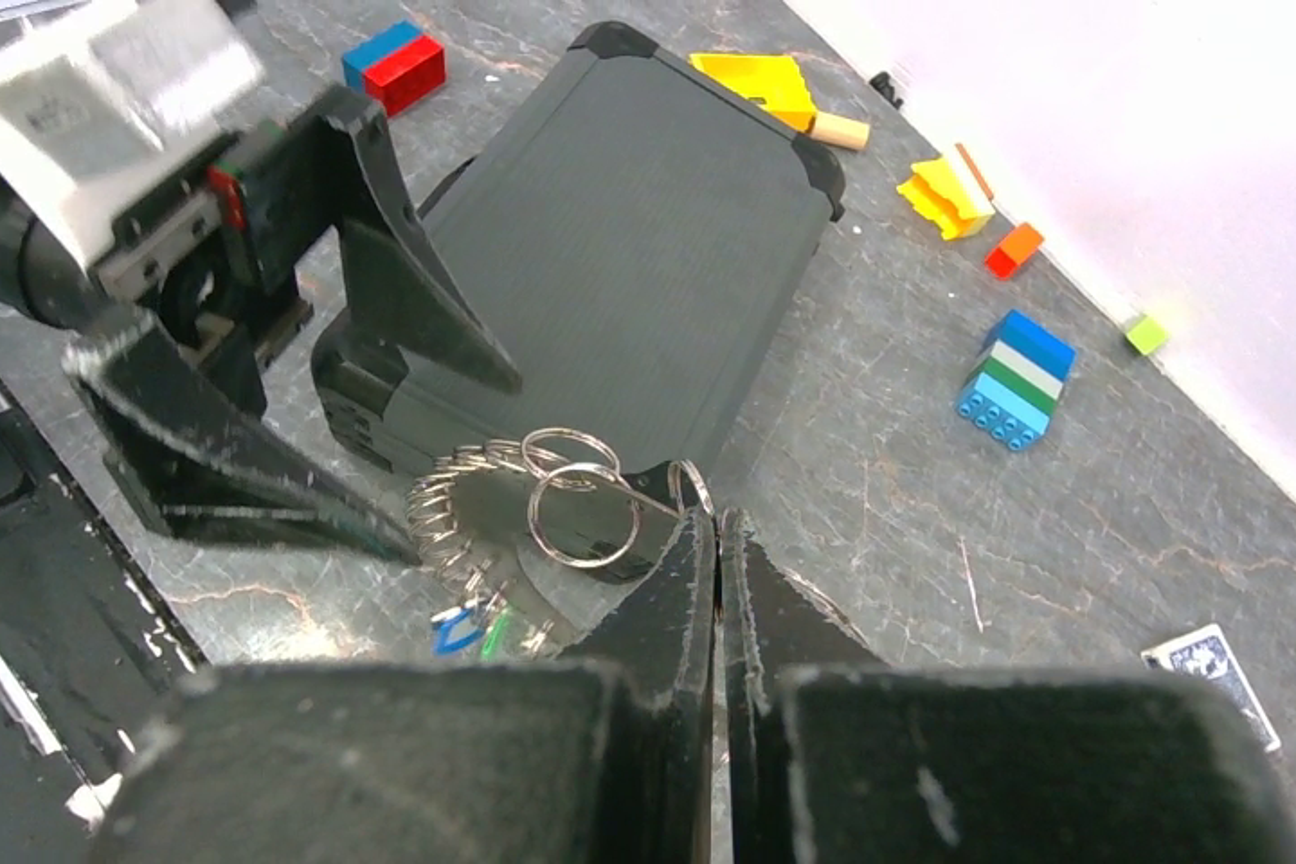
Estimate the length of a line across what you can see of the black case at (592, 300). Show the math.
Actual size ≈ 21.0 cm
Edge pixels: (429, 200), (744, 395)
Size in pixels = √((744 − 429)² + (395 − 200)²) = 370 px
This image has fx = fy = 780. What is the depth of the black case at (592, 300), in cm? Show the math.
Distance from the camera = focal length × actual size ÷ size in pixels = 780 × 21.0 ÷ 370 = 44.3 cm
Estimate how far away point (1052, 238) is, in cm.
73.1
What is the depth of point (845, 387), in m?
0.593
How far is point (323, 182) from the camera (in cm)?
26.4
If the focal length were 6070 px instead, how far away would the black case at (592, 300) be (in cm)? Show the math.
Distance from the camera = focal length × actual size ÷ size in pixels = 6070 × 21.0 ÷ 370 = 344.5 cm
